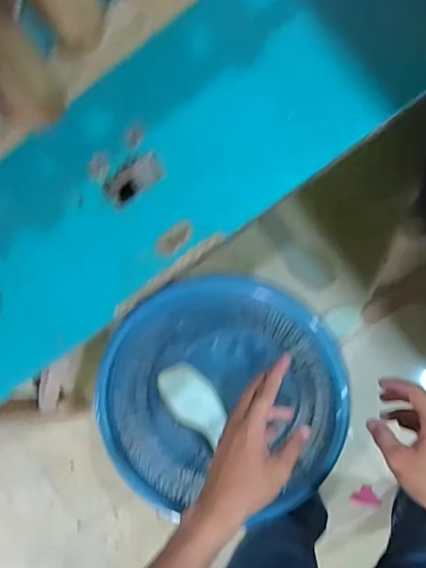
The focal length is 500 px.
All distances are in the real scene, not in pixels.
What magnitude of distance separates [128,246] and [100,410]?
0.260 m

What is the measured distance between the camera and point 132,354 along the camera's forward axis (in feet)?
2.753

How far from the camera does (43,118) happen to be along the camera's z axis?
553 mm

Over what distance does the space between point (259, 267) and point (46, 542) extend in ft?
3.455

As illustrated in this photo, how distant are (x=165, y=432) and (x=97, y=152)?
46.1cm

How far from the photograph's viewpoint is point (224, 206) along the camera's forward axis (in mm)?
836

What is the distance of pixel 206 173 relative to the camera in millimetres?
826

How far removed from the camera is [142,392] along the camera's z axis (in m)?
0.886

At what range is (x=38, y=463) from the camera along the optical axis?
4.703ft

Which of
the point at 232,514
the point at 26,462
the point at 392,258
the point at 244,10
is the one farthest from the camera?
the point at 26,462

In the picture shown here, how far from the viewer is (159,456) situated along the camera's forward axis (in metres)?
0.847

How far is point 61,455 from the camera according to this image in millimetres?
1412

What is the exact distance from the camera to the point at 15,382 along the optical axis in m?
0.881

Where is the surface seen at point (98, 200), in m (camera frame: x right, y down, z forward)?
(-0.166, -0.109, 0.834)

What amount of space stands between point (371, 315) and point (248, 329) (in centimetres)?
53.7

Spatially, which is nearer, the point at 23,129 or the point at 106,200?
the point at 23,129

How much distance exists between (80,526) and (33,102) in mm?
1267

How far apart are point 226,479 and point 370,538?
97.9cm

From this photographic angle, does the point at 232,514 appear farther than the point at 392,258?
No

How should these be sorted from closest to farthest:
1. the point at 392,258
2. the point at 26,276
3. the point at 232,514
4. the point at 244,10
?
the point at 232,514
the point at 244,10
the point at 26,276
the point at 392,258

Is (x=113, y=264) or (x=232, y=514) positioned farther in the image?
(x=113, y=264)

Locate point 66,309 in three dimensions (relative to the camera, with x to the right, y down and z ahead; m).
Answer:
(-0.236, 0.055, 0.872)

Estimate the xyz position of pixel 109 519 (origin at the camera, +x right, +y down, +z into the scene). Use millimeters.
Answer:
(-312, 702, 1403)
